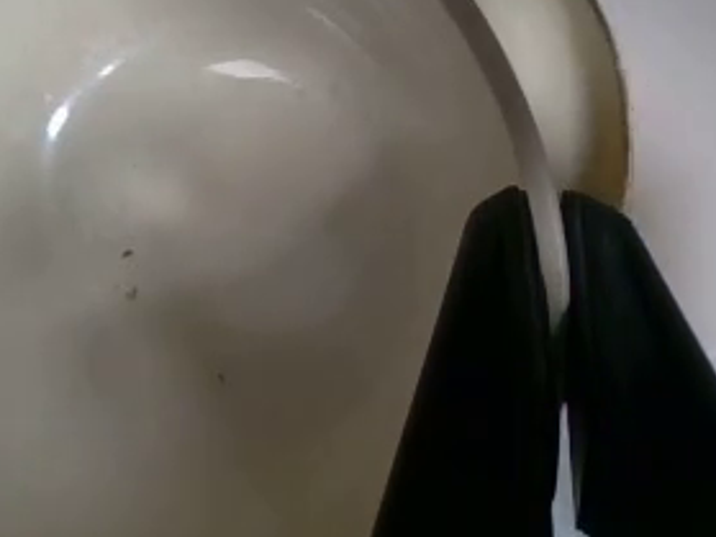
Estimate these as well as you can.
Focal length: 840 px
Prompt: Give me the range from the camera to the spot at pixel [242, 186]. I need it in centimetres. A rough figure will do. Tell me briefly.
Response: 20 cm or so.

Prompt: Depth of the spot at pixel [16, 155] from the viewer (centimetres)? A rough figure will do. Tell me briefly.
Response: Its depth is about 20 cm.

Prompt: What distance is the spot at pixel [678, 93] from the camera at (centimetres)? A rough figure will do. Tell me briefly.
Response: 21 cm from the camera.

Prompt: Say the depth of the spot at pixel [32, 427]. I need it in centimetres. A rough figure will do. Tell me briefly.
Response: Maybe 20 cm.

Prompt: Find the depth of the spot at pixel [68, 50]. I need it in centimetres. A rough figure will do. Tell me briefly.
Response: Approximately 19 cm.

